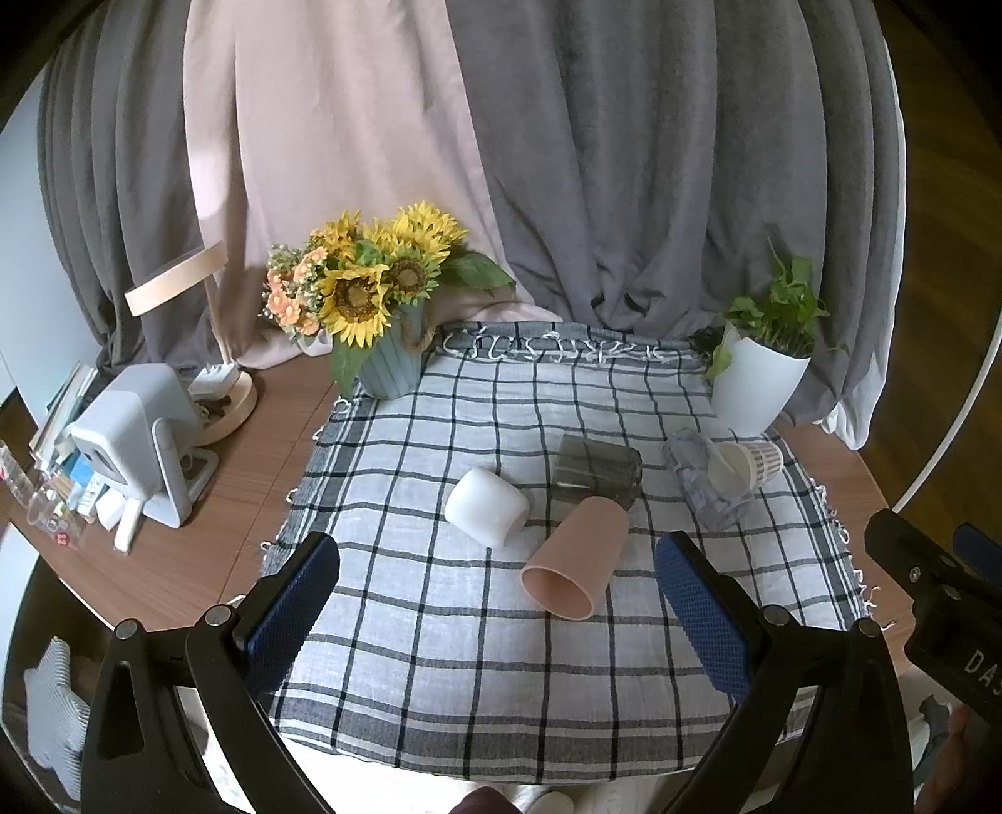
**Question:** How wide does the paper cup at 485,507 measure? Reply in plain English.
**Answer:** A grasp on the paper cup at 485,507 requires a jaw opening of about 7.5 cm.

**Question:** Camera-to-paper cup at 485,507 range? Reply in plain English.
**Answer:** The distance from the camera to the paper cup at 485,507 comes out to 35.9 cm.

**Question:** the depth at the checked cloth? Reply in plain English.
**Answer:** The photo places the checked cloth at a depth of 29.1 cm.

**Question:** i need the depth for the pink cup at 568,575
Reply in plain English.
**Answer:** In this image, the depth of the pink cup at 568,575 is roughly 28.6 cm.

